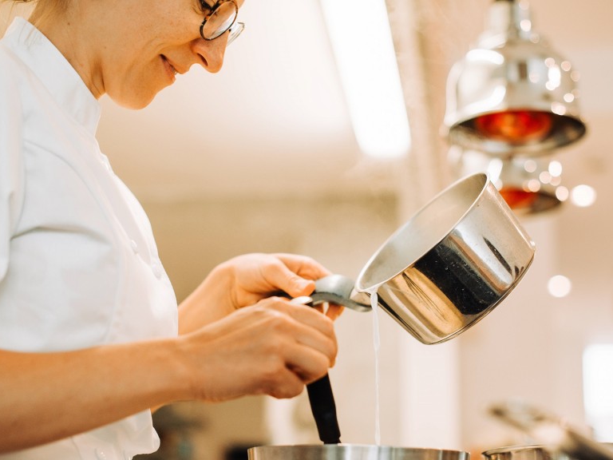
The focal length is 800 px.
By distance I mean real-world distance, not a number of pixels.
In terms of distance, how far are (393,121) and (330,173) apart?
5.77ft

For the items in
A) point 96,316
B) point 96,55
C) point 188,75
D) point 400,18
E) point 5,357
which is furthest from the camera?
point 188,75

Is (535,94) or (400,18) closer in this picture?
(535,94)

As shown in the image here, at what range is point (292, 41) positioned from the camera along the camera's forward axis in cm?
335

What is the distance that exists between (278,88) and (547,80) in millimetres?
2214

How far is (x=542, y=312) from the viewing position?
5005 millimetres

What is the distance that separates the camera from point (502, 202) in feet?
3.07

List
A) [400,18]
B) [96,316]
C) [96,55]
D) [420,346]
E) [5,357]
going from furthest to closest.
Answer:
[420,346] → [400,18] → [96,55] → [96,316] → [5,357]

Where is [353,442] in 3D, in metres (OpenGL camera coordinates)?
(0.29, -1.31, -4.95)

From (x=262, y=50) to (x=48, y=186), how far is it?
2772 mm

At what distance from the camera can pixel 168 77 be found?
3.37ft

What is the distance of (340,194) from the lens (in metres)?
5.45

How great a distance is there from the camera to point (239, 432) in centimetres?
545

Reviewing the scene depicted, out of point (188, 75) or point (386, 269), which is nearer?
point (386, 269)

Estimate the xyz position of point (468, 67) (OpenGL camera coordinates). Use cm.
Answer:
(39, 39, -190)

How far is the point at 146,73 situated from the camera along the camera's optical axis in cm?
100

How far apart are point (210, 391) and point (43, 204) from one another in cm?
25

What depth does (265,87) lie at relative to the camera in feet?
12.7

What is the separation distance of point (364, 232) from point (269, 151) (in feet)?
3.13

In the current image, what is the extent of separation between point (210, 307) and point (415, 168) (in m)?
2.82

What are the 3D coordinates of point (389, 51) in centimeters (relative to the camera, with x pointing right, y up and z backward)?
(27, 58, -258)

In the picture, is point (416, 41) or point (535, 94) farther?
point (416, 41)

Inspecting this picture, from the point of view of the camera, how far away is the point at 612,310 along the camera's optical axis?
8.33 metres
